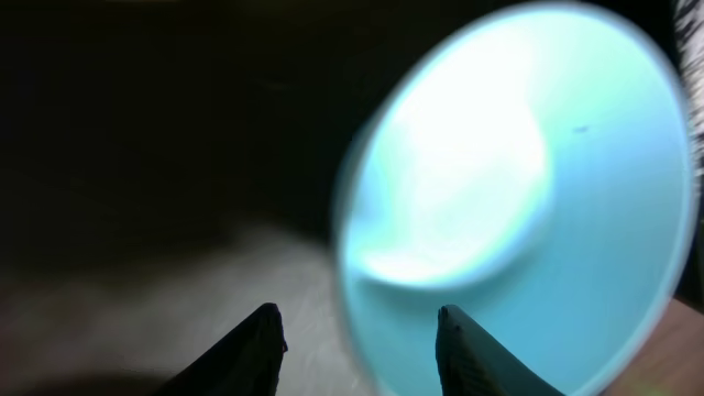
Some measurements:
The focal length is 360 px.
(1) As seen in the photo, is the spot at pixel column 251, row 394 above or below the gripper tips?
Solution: below
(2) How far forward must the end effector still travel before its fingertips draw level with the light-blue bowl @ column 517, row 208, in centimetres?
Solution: 6.1
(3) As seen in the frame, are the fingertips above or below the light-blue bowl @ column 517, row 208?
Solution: below
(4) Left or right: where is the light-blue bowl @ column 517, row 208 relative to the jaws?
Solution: right
